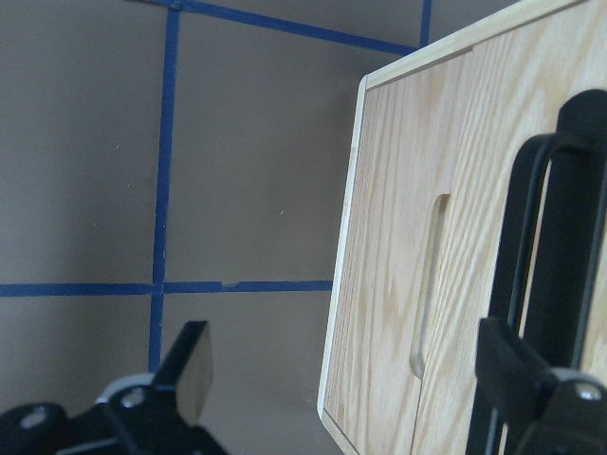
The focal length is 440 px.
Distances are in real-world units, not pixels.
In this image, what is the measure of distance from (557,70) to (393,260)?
171mm

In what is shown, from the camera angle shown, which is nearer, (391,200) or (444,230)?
(444,230)

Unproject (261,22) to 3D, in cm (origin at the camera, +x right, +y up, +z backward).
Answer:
(-4.4, 17.8, -38.7)

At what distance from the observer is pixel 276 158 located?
1.329 ft

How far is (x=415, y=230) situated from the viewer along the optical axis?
312 mm

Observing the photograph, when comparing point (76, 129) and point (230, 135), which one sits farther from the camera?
point (230, 135)

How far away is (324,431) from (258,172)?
0.274 meters

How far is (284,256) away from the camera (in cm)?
41.9

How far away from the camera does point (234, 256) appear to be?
403mm

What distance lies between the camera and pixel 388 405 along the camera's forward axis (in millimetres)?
323

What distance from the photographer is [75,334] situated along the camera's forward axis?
364 millimetres

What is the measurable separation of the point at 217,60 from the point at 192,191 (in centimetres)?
11.5

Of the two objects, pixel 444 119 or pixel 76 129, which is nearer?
pixel 444 119

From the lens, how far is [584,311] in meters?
0.173

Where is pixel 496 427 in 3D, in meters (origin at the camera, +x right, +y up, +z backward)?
(0.080, -0.087, -0.190)

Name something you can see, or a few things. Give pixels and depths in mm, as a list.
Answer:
- black bar handle [579, 238]: 178 mm

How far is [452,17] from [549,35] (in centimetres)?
26.7

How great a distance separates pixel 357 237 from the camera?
40.0cm
